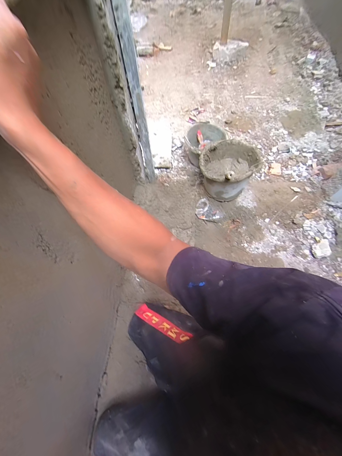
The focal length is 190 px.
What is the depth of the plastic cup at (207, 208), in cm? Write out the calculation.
Endpoints: (195, 212), (223, 212)
Physical size ~ 14.6 cm
Apparent size = 223 - 195 = 28 px
Depth = focal length * physical size / apparent size = 190 * 14.6 / 28 = 99.1 cm
